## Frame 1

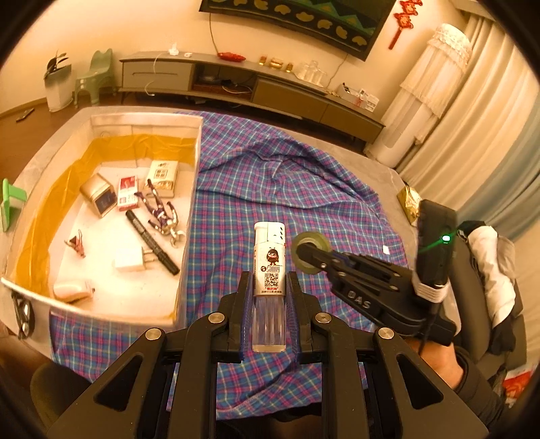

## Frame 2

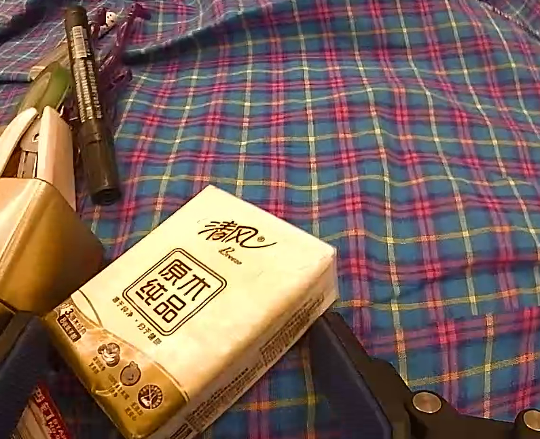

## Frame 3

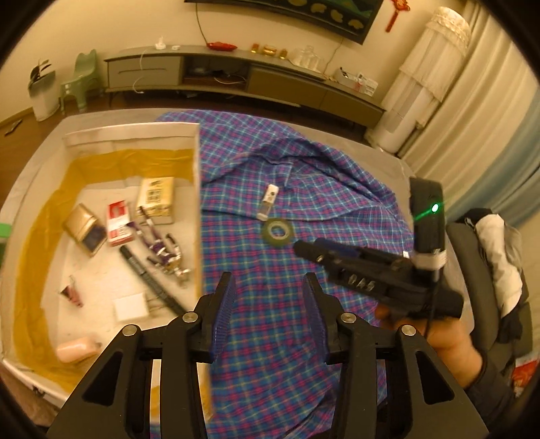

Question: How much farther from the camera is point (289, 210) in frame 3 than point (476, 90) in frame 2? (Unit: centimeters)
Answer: 16.3

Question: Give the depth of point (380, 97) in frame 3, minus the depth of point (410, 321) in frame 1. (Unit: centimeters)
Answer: 147.8

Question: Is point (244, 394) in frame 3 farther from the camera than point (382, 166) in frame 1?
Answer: No

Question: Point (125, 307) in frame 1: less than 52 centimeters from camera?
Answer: Yes

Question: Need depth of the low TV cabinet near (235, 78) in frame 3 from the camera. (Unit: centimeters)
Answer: 130.4

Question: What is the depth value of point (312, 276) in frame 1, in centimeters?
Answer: 32.8

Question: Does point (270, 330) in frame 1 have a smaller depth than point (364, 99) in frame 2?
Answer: Yes

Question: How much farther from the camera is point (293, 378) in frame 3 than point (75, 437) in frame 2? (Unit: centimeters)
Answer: 10.3

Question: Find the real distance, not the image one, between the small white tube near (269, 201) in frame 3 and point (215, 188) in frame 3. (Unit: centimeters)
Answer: 9.3

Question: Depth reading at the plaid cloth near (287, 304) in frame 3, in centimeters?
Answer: 26.9

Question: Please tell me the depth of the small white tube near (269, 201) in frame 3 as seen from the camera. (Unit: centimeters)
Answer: 34.6

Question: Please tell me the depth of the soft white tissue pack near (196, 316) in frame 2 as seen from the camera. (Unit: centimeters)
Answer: 10.4

